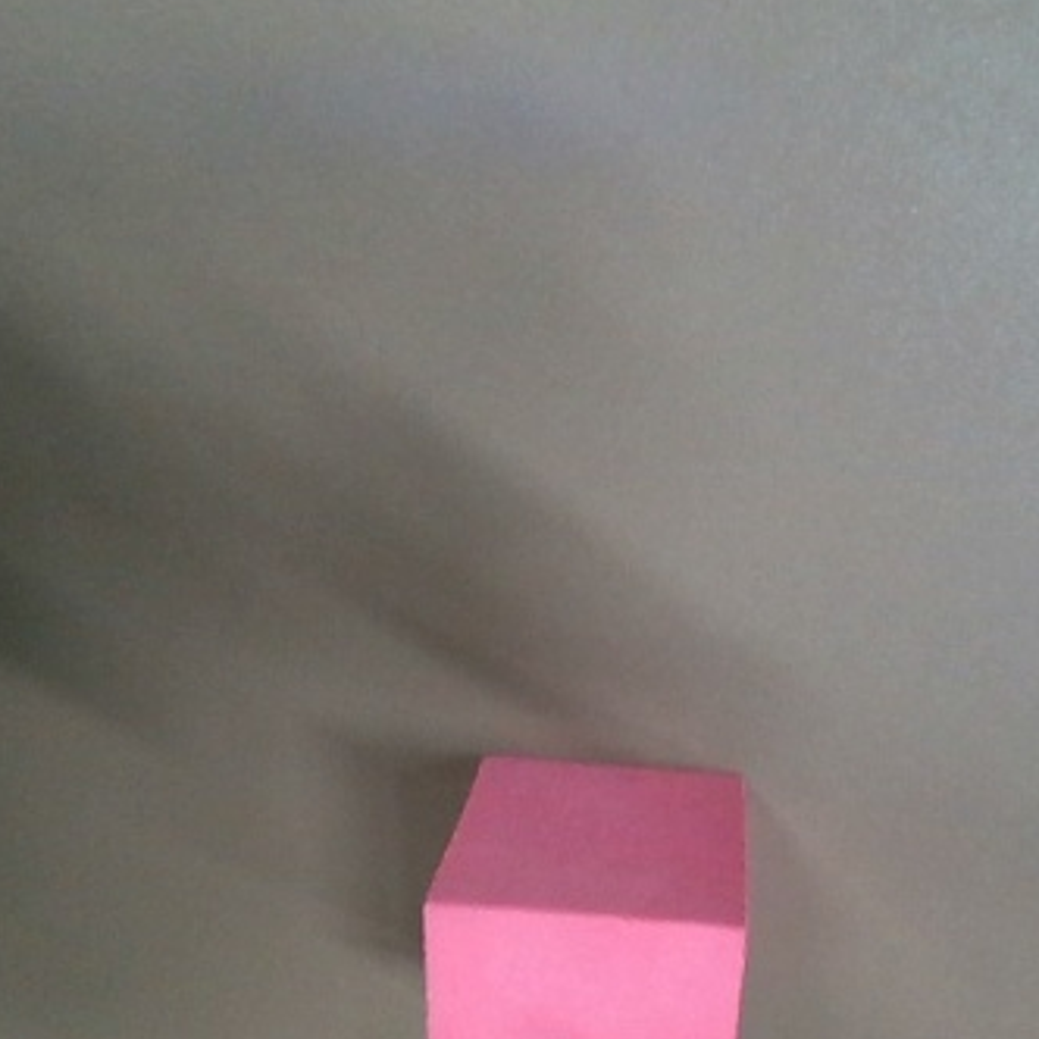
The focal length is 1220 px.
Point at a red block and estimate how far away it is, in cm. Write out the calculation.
Position in the image: (589, 999)
Endpoints: (423, 953), (742, 976)
Span in the image = √((742 − 423)² + (976 − 953)²) = 320 px
True span ≈ 5.8 cm
Distance = focal length × true span / span in the image = 1220 × 5.8 / 320 = 22.1 cm
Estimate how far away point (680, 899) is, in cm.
22.3
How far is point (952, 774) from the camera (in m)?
0.27
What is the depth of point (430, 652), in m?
0.26
